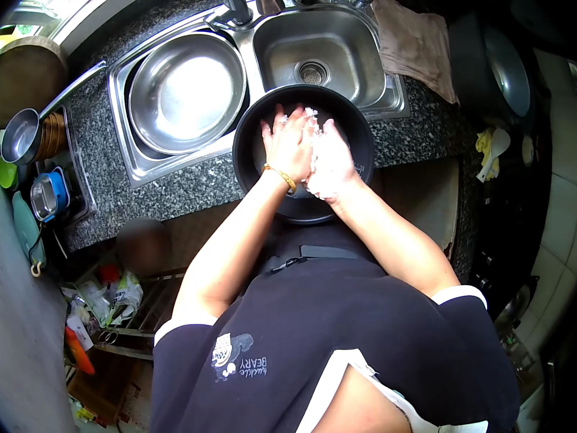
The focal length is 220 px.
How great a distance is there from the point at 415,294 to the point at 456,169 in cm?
53.6

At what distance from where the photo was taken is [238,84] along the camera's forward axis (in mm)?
456

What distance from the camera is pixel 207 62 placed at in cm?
46.6

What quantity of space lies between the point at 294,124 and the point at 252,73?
0.201 meters

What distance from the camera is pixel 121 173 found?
0.455 meters

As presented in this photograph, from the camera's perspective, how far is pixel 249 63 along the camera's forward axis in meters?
0.393

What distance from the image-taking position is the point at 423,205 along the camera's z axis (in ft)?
2.627

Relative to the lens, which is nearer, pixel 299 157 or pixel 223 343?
pixel 223 343

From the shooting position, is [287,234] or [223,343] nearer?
[223,343]

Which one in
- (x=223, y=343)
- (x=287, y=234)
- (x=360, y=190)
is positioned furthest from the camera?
(x=287, y=234)

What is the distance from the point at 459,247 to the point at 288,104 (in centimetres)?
65.8

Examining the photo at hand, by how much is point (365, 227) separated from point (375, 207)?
0.032 m

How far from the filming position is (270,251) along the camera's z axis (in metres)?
0.377

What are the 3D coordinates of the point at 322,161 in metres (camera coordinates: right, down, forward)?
(0.049, -0.078, 0.309)

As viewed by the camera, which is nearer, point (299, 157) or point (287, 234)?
point (299, 157)

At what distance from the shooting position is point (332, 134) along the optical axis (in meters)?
0.299

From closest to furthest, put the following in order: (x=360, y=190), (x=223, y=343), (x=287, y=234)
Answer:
1. (x=223, y=343)
2. (x=360, y=190)
3. (x=287, y=234)

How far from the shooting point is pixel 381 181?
1.212m

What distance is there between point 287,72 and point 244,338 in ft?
2.105

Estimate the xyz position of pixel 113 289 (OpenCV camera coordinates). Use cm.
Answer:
(-107.7, 44.4, 100.1)

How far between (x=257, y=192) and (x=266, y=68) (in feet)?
1.358

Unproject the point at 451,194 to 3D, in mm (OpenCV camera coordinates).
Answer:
(527, -78, 576)

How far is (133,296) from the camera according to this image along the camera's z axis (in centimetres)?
95.0
